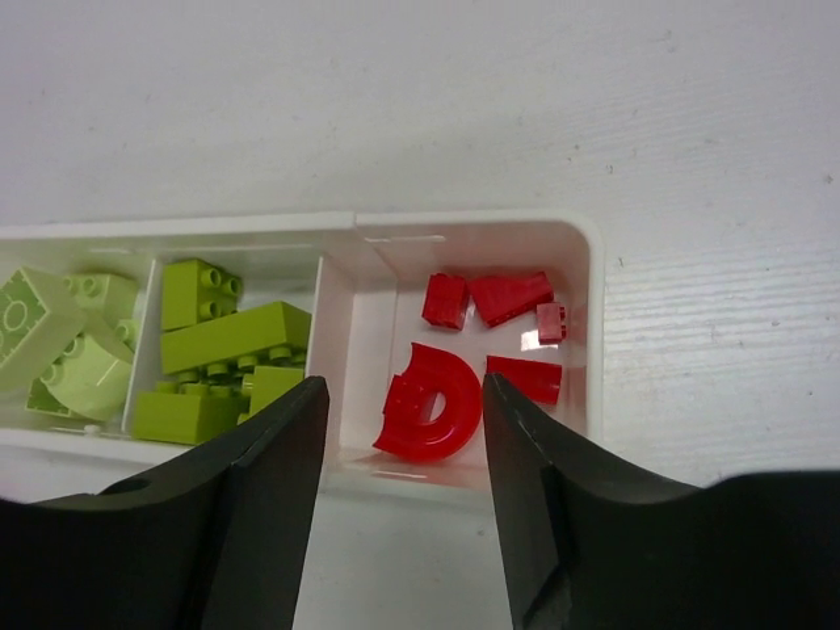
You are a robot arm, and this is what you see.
If y counts upward from the bottom of the image, does min(y of the tiny red brick located at x=448, y=295, y of the curved red lego located at x=412, y=436) equal the y of the tiny red brick located at x=448, y=295?
no
In a Cartesian frame with y pointing up over the image, would subtracting the y of the curved red lego located at x=412, y=436 from the y of the tiny red brick located at x=448, y=295 give a negative or positive number?
positive
